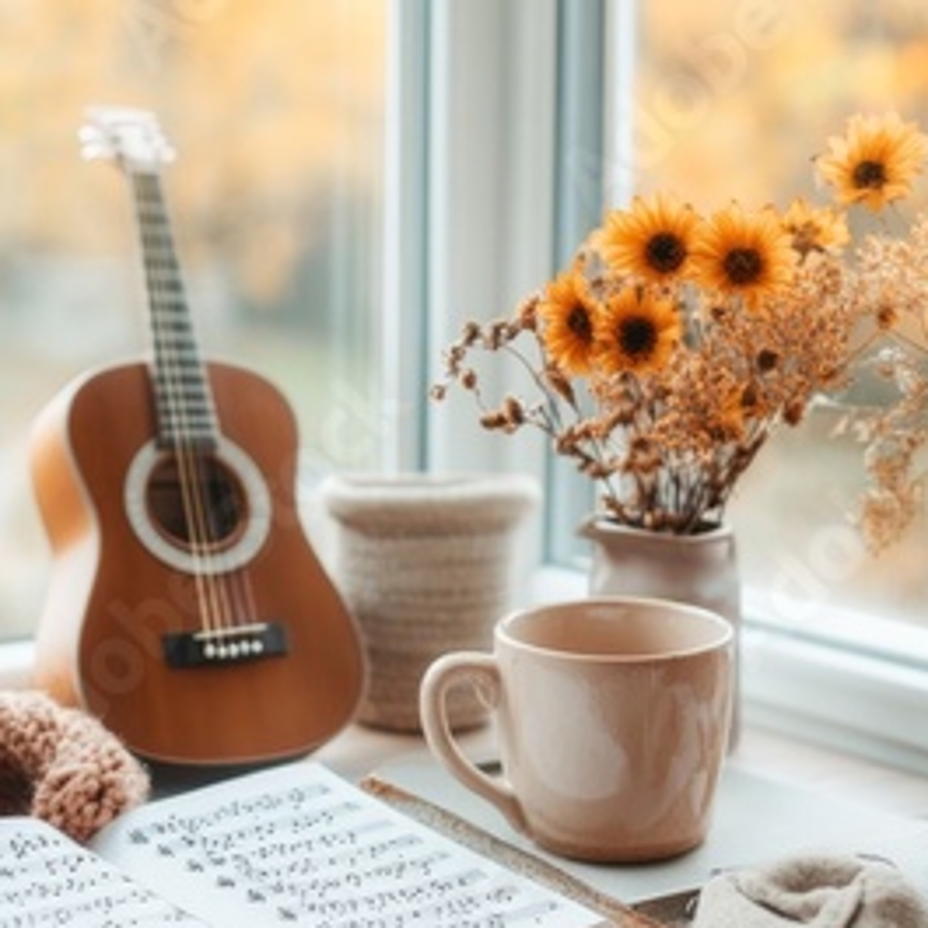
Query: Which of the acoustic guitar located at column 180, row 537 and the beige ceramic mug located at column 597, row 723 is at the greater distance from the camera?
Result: The acoustic guitar is more distant.
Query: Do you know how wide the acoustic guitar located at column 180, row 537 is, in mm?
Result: roughly 98mm
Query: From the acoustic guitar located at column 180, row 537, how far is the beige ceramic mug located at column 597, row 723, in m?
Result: Straight line: 0.244m.
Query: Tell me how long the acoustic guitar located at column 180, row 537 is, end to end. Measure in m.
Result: Looks like 0.270m.
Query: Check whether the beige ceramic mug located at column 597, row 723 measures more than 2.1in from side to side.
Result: yes
